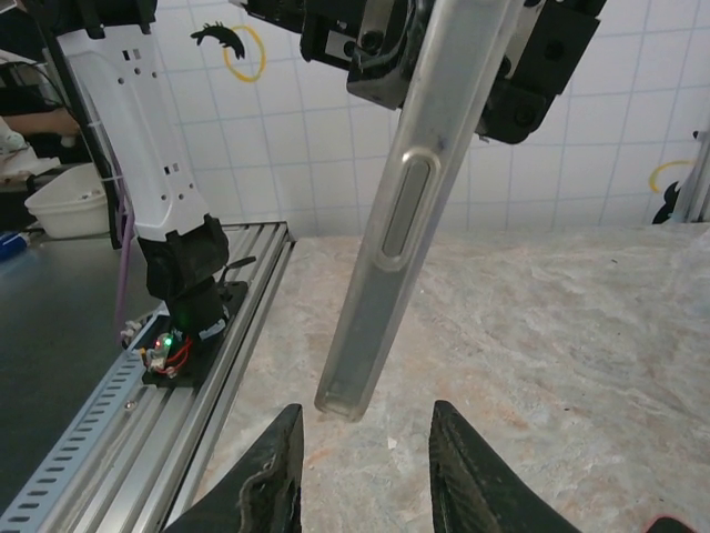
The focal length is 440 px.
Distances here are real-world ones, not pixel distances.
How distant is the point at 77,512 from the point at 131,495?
0.042 m

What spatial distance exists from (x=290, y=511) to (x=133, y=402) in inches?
17.46

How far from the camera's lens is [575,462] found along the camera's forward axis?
358 millimetres

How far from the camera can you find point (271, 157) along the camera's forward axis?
758 mm

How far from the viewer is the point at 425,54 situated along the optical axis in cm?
6.2

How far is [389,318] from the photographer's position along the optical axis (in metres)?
0.081

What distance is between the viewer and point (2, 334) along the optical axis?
584 mm

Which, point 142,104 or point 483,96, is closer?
point 483,96

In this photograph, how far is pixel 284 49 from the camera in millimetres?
667

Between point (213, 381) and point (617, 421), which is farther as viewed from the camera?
point (213, 381)

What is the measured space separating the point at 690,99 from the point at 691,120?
0.114 ft

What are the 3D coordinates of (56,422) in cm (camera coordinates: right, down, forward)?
(-31.2, 16.0, 44.1)

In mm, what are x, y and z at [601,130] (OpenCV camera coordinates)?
(398, -224, 707)

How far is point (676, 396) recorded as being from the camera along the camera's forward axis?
0.407 metres

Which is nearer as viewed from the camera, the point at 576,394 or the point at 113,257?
the point at 576,394

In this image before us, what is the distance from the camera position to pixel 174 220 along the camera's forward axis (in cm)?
44.2

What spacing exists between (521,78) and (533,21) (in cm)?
1.9

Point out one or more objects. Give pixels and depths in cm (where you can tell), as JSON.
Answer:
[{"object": "marbled beige table", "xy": [577, 333], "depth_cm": 49.5}, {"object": "clear phone case", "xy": [411, 211]}]
